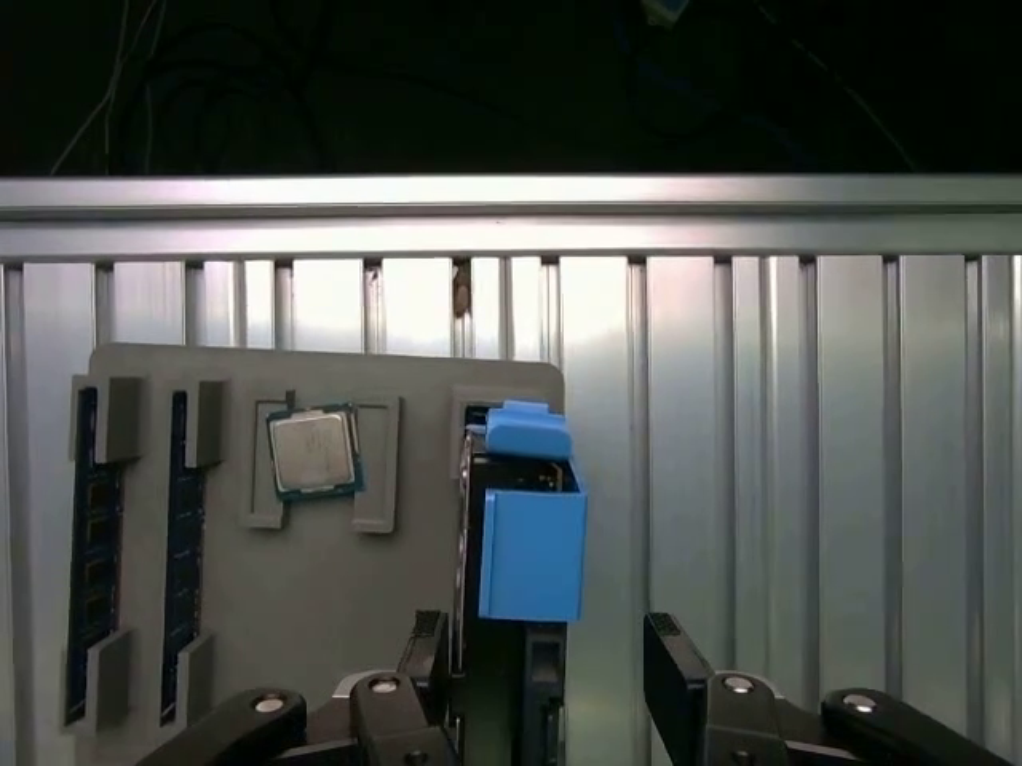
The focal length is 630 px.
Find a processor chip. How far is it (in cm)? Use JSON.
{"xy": [313, 439], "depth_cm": 26.3}
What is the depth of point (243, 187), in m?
0.282
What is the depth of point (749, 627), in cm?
29.0
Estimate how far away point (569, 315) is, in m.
0.287
